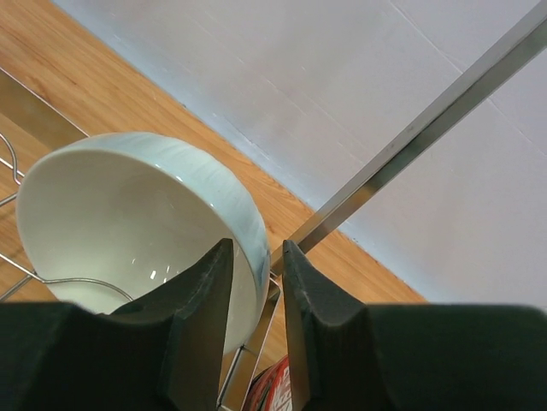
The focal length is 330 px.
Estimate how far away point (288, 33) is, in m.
0.38
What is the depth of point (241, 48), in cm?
40.0
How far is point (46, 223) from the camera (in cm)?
15.5
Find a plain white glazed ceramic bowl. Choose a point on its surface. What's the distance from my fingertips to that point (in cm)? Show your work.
Where the fingertips would meet: at (256, 247), depth ≈ 14.9 cm
Plain white glazed ceramic bowl: at (122, 209), depth ≈ 16.8 cm
Forward = object depth - fingertip depth = 16.8 - 14.9 = 1.9 cm
Right of the fingertips ≈ -6.9 cm
Down from the fingertips ≈ -1.6 cm
Distance = sqrt(forward^2 + right^2 + down^2) = sqrt(1.9^2 + (-6.9)^2 + (-1.6)^2) = 7.3 cm
